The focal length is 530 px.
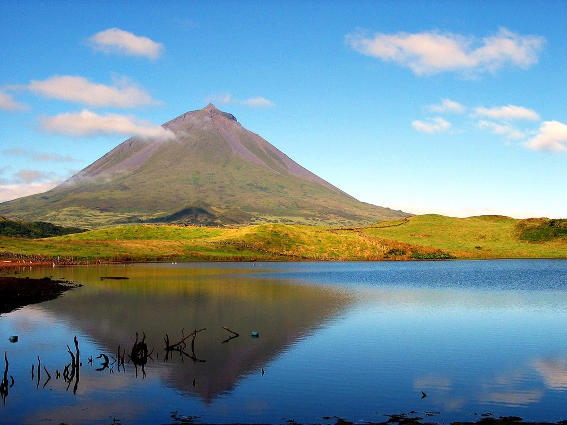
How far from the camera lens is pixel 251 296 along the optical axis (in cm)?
6006

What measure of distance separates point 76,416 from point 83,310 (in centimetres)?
2957

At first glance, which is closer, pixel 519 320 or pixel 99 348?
pixel 99 348

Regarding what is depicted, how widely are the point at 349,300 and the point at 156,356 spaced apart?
102ft

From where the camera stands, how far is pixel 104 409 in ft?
72.8

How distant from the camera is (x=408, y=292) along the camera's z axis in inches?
2640

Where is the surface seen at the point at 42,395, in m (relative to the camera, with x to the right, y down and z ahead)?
(-11.02, 8.34, 24.14)

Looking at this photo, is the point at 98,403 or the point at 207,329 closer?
the point at 98,403

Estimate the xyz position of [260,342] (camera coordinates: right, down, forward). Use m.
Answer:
(-1.55, 8.79, 35.69)

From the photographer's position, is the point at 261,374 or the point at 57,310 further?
the point at 57,310

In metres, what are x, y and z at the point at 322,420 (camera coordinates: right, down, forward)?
(1.50, 8.03, 20.39)

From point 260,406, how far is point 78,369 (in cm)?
1135

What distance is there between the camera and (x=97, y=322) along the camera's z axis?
42.4m

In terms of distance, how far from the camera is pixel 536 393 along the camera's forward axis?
24031mm

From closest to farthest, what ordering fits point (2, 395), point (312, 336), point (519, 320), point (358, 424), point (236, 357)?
1. point (358, 424)
2. point (2, 395)
3. point (236, 357)
4. point (312, 336)
5. point (519, 320)

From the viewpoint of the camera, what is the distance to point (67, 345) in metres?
31.0

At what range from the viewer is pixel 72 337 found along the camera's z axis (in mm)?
37000

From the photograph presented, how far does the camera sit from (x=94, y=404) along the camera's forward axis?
74.7 feet

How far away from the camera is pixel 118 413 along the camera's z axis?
2153cm

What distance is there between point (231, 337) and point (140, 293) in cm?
2786

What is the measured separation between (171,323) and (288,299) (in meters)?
19.2

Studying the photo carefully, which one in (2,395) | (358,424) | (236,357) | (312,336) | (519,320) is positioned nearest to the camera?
(358,424)

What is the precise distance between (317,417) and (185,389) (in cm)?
724
